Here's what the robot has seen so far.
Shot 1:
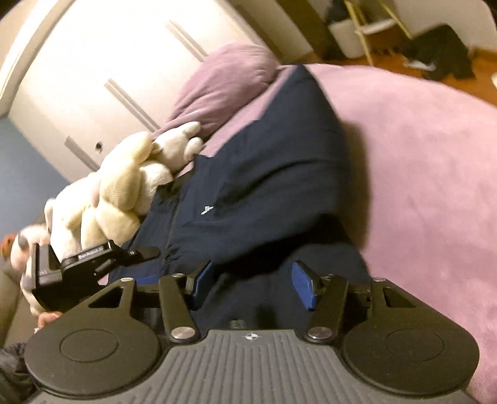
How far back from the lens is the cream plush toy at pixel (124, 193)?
About 23 inches
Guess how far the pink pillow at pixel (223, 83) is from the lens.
About 27 inches
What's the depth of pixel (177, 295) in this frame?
About 3 inches
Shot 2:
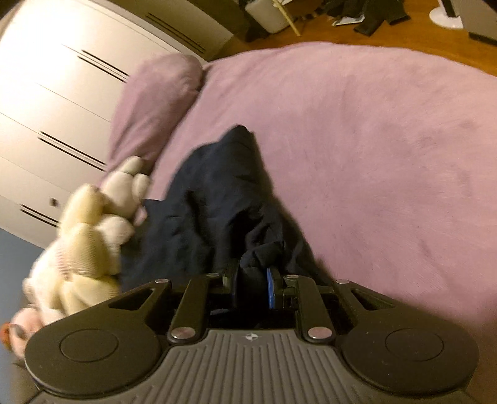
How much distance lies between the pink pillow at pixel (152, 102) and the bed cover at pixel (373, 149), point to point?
About 26 inches
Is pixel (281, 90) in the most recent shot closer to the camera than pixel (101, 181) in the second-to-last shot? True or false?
True
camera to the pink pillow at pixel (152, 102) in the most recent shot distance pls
About 24 inches
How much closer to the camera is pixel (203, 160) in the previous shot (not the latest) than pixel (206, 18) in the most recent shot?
81 inches
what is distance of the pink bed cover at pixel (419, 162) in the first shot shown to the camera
About 7 inches
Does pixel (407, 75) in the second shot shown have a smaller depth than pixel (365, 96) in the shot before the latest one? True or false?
True
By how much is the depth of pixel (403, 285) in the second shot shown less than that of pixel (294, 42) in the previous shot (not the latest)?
109 inches
